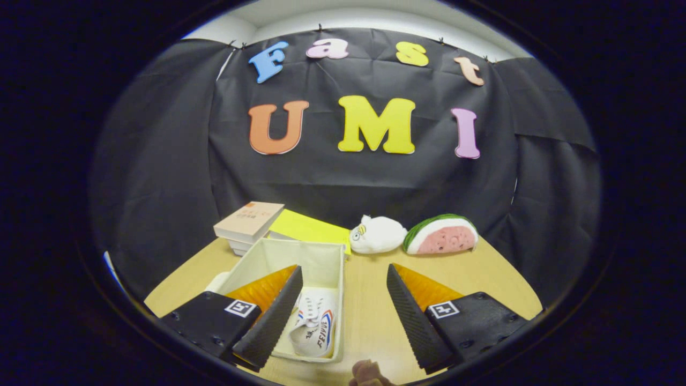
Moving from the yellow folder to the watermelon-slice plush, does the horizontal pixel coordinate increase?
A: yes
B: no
A
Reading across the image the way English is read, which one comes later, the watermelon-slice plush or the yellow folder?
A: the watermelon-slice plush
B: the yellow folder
A
